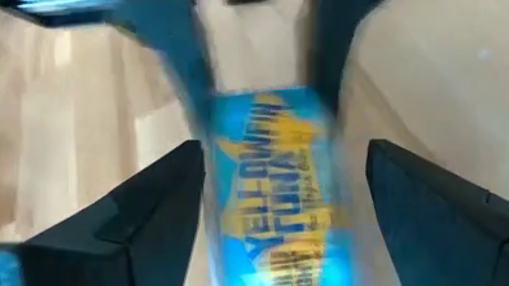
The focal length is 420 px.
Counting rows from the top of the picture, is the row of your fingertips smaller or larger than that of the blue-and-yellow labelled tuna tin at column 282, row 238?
smaller

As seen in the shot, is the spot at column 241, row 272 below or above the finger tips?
below

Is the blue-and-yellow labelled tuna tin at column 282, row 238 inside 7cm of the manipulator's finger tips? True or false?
true

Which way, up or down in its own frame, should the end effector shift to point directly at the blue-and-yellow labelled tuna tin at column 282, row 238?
down

